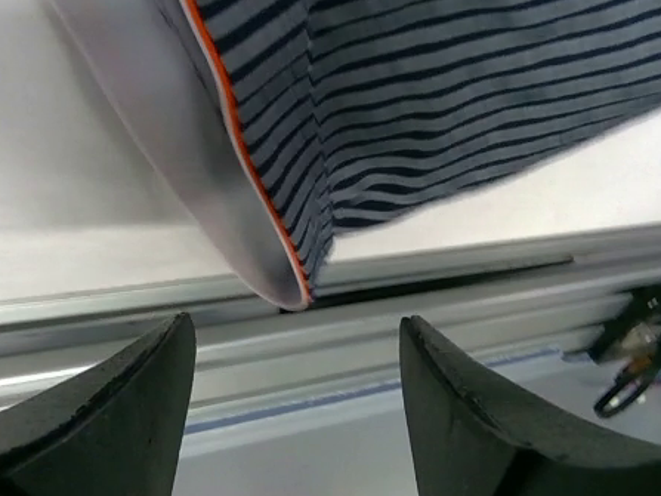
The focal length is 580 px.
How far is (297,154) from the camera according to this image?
14.9 cm

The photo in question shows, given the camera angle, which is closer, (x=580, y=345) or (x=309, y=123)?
(x=309, y=123)

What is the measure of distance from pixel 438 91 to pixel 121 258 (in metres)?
0.102

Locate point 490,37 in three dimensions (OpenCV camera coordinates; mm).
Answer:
(40, -53, 148)

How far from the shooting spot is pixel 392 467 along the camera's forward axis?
405 mm

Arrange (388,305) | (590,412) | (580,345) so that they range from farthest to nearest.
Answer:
(590,412), (580,345), (388,305)

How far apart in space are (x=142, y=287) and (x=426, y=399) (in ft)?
0.353

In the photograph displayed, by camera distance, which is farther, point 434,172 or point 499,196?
point 499,196

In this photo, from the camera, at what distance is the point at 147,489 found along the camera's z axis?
0.351 ft

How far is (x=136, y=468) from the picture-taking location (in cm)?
10.1

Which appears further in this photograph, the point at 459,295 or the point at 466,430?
the point at 459,295

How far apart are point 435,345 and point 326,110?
68 millimetres

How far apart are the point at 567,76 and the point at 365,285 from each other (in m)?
0.108

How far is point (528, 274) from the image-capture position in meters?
0.277

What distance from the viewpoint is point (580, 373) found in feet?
1.282

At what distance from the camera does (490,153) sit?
0.586ft

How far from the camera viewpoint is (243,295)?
0.208 m

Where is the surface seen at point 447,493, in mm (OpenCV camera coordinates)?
(19, 40, 95)

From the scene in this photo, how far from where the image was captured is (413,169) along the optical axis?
174 millimetres

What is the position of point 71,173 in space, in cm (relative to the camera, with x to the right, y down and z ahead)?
(-6.5, -1.9, 14.4)

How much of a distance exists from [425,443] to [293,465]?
246 mm

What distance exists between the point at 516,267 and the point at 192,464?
18.6 centimetres

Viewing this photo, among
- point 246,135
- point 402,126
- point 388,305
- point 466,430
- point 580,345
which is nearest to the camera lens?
point 466,430
